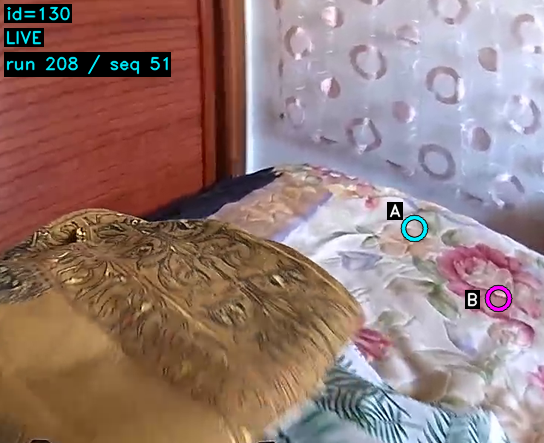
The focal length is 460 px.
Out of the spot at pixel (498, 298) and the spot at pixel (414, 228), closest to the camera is the spot at pixel (498, 298).
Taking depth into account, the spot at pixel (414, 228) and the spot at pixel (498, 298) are 243 millimetres apart.
